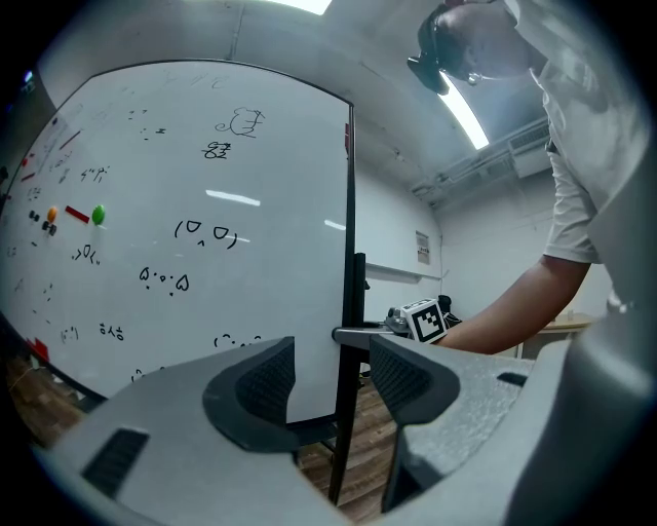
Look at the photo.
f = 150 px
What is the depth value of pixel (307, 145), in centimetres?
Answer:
28.8 cm
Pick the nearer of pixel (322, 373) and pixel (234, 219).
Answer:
pixel (322, 373)
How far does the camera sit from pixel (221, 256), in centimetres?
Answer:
19.3 cm
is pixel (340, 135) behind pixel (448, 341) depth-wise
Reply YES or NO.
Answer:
YES
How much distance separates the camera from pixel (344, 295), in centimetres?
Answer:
24.2 cm
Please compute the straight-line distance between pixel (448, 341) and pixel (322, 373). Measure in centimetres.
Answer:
20.9 cm
